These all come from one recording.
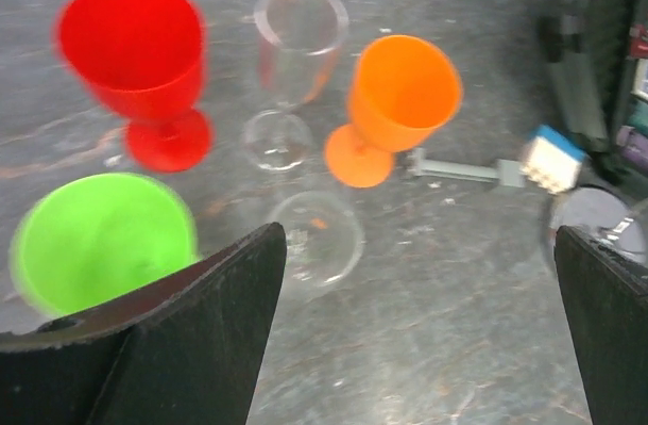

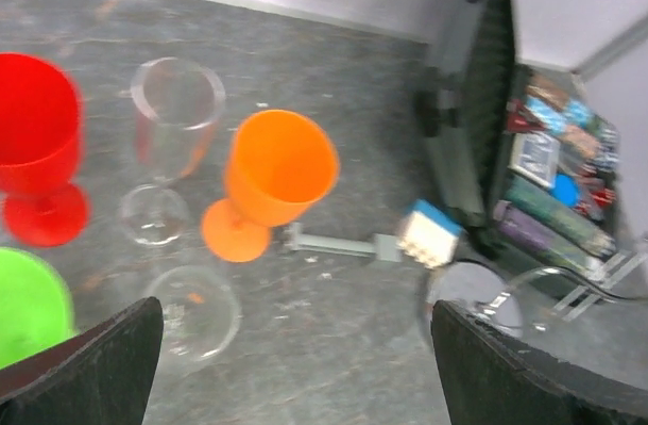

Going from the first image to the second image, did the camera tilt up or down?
up
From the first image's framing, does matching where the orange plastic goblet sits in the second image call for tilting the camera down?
no
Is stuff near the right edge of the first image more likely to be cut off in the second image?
no
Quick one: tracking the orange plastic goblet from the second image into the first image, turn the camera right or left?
right
